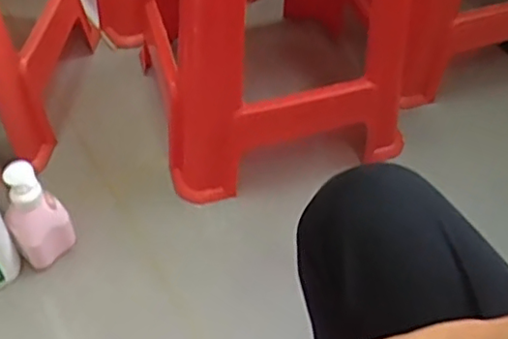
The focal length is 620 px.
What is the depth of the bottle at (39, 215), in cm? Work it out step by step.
Edge pixels: (3, 169), (68, 251)
Actual size: about 13.3 cm
Size in pixels = sqrt((68 - 3)^2 + (251 - 169)^2) = 105 px
Distance = focal length * actual size / size in pixels = 620 * 13.3 / 105 = 78.5 cm
